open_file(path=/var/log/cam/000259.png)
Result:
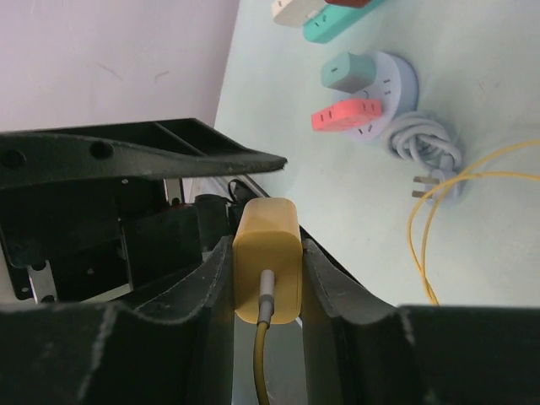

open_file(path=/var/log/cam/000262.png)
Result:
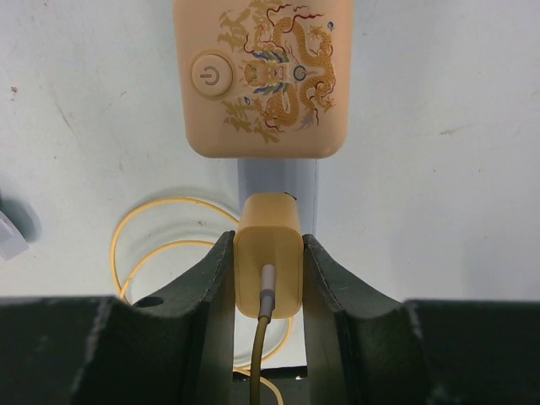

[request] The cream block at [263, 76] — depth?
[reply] Roughly 10.5cm
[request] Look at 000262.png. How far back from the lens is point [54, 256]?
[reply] Roughly 25.3cm
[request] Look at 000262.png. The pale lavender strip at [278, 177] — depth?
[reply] Roughly 17.9cm
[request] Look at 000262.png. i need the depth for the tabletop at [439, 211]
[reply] Roughly 20.2cm
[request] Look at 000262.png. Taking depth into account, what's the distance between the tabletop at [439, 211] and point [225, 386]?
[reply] Roughly 16.0cm
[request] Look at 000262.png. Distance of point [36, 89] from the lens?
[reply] Roughly 20.6cm
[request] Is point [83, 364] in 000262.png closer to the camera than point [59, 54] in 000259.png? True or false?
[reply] True
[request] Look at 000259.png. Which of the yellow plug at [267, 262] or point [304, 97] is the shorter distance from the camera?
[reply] The yellow plug at [267, 262]
